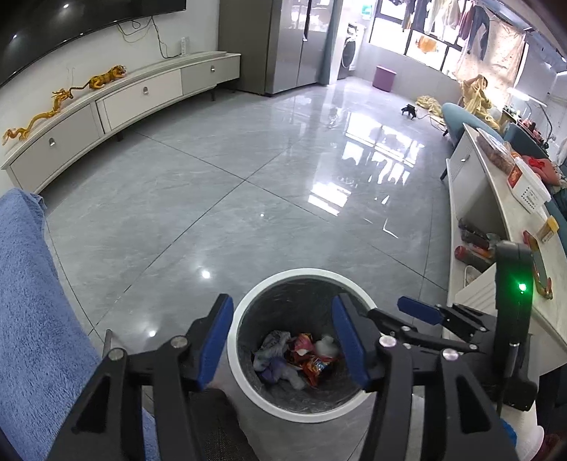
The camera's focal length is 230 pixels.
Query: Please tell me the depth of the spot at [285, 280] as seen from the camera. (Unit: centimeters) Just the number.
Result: 36.1
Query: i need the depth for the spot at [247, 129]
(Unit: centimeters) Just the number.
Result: 121.0
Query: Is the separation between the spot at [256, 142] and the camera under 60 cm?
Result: no
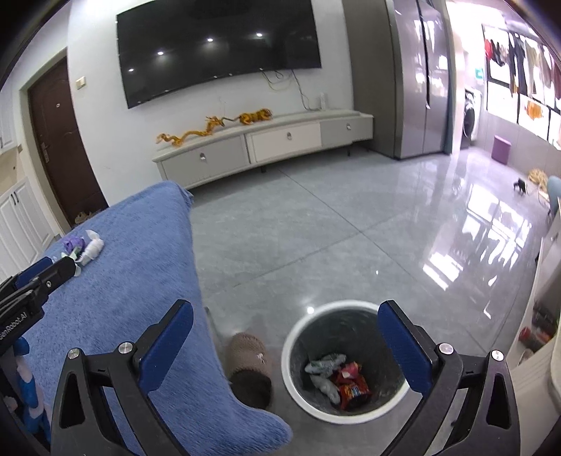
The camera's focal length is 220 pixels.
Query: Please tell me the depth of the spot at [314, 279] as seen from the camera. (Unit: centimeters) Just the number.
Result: 80.5
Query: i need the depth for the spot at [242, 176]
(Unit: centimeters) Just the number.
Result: 165.3
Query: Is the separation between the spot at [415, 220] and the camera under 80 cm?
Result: no
